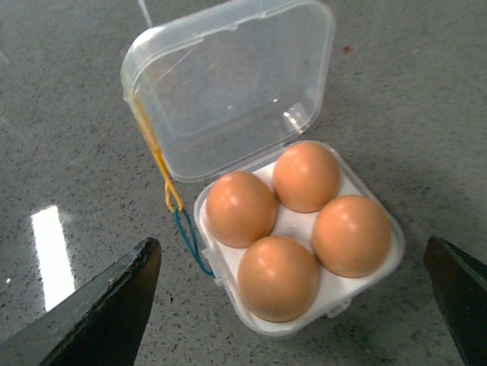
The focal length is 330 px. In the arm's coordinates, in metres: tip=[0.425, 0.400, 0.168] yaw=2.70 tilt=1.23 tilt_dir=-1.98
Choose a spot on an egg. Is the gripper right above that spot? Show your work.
Egg: at (352, 227)
Going straight down, the gripper lands at: (289, 317)
Offset right in the picture ≈ 0.034 m
Offset up in the picture ≈ 0.036 m
Picture right, in the arm's axes = (cos(yaw), sin(yaw)) = (cos(2.70), sin(2.70)) = (-0.904, 0.427)
Picture up, in the arm's axes = (-sin(yaw), cos(yaw)) = (-0.427, -0.904)
Move = offset right × picture right + offset up × picture up = 0.034 × (-0.904, 0.427) + 0.036 × (-0.427, -0.904) = (-0.046, -0.018) m
New position = tip + move = (0.425, 0.400) + (-0.046, -0.018) = (0.379, 0.382) m
Length of the move = √((-0.046)² + (-0.018)²) = 0.049 m
Lined up (within 0.02 m)? 0.049 ≥ 0.02, so no
